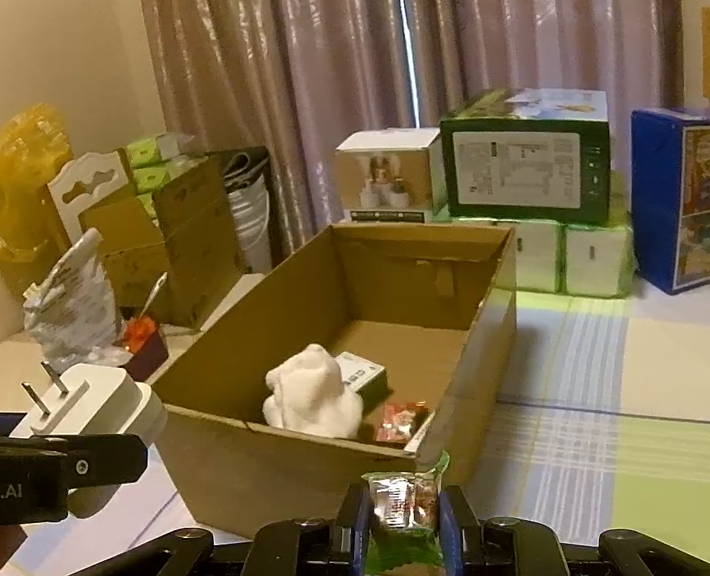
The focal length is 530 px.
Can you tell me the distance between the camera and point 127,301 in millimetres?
1370

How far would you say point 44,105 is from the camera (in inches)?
58.96

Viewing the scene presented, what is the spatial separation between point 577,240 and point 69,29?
1.931 m

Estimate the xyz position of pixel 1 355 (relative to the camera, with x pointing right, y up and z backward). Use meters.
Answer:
(-1.142, -0.168, -1.450)

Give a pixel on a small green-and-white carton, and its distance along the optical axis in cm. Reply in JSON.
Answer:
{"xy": [363, 374], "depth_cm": 51.3}

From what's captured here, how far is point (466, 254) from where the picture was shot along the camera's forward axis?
22.13 inches

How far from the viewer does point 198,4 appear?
5.786 ft

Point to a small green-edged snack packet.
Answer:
(401, 508)

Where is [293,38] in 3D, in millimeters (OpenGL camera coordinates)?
(-217, 848, -1671)

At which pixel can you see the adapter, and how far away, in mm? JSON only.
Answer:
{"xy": [95, 407], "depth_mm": 189}

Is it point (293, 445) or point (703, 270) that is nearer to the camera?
point (293, 445)

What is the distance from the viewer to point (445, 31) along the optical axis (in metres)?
1.488

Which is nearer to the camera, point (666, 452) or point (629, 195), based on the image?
point (666, 452)

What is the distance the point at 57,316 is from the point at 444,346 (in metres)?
1.008

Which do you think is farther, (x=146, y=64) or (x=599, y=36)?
(x=146, y=64)

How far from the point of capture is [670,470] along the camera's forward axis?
37.3 cm

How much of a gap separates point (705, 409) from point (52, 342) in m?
1.290

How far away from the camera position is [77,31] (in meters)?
1.673

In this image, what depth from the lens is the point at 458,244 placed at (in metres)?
0.561

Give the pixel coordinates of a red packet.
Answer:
(401,422)

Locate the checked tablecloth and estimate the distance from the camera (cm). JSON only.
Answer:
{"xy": [691, 448], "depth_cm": 38.6}

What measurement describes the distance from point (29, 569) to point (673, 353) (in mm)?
687

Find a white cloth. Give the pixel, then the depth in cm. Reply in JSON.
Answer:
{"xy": [310, 392], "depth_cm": 43.7}
